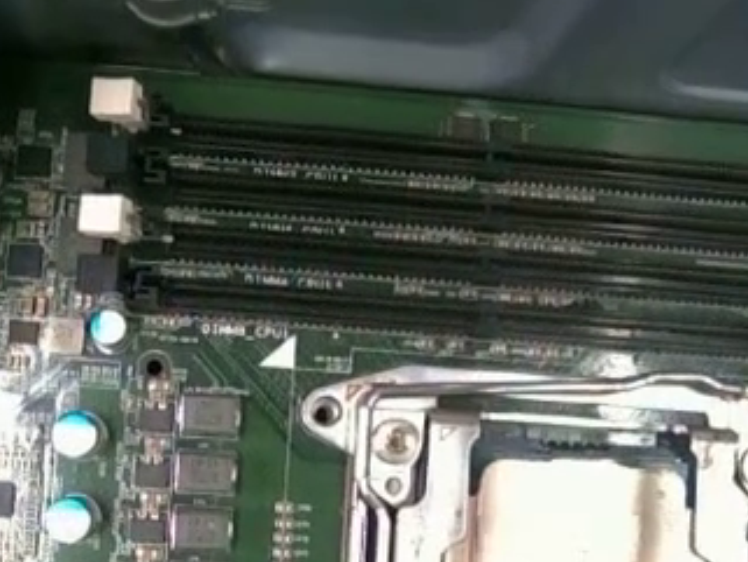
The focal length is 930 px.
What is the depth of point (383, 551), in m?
0.17
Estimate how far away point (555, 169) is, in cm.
17.8
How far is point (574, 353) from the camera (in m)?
0.18
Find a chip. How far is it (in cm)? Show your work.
Position in the image: (206, 413)
Edges: (178, 415), (241, 415)
Size in pixels = 241 - 178 = 63 px
True size: about 1.1 cm
Distance from the camera = focal length * true size / size in pixels = 930 * 1.1 / 63 = 16.2 cm
